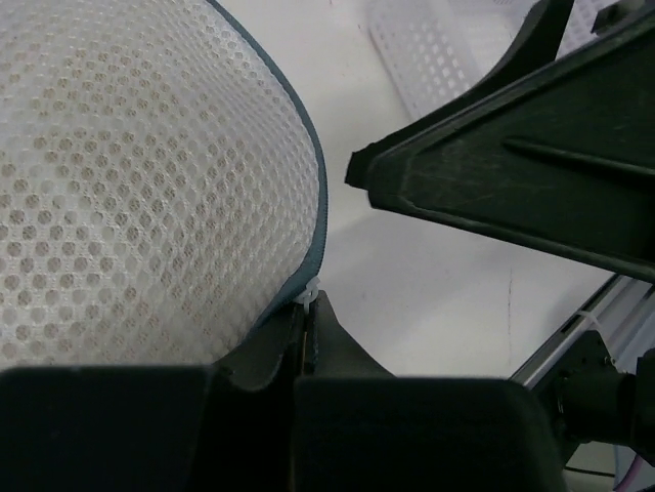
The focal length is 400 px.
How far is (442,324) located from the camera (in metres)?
0.356

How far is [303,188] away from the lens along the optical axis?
124mm

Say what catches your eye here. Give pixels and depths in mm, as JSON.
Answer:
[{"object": "basket", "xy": [430, 52], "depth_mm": 327}]

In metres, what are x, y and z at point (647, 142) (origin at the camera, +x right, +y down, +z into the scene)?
(0.077, -0.025, 0.095)

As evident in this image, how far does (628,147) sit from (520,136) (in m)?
0.025

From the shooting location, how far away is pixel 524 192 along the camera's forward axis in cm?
10.0

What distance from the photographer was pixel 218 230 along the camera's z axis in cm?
10.4

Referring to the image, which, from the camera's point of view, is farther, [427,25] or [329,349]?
[427,25]

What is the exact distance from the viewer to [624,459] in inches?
16.94

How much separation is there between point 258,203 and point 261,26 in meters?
0.289

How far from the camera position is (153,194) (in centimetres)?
9.7

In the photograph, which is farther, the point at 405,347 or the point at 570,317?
the point at 570,317

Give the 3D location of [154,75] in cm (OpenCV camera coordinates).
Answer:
(-4.7, -4.7, 10.7)

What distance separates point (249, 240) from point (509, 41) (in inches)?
22.12

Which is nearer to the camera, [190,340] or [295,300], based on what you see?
[190,340]

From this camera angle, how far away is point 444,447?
30 millimetres

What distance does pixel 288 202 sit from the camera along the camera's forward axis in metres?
0.119
